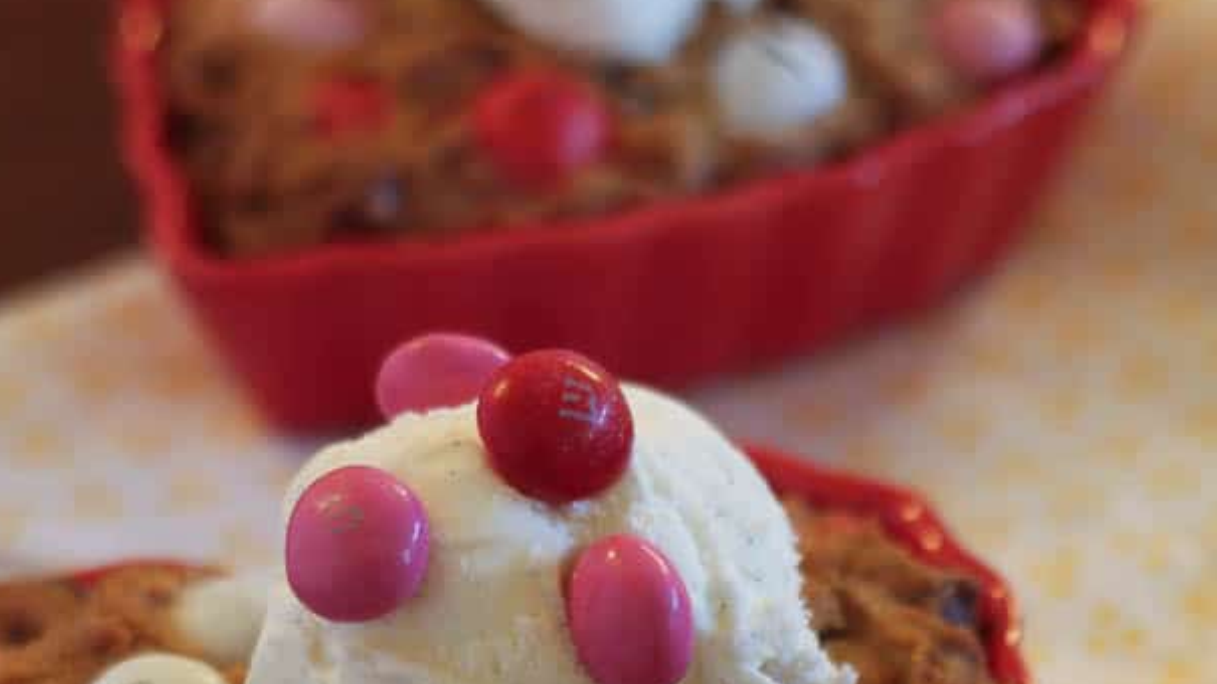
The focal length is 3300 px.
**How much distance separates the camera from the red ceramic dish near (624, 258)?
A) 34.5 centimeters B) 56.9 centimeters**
A

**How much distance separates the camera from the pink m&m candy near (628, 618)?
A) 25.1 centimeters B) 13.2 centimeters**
A

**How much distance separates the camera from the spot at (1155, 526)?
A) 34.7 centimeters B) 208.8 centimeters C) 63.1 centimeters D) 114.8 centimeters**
A

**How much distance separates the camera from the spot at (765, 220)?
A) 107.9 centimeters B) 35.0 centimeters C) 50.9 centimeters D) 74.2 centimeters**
B

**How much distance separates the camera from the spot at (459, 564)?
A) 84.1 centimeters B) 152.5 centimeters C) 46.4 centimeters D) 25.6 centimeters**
D

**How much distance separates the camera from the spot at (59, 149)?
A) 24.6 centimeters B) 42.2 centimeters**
B

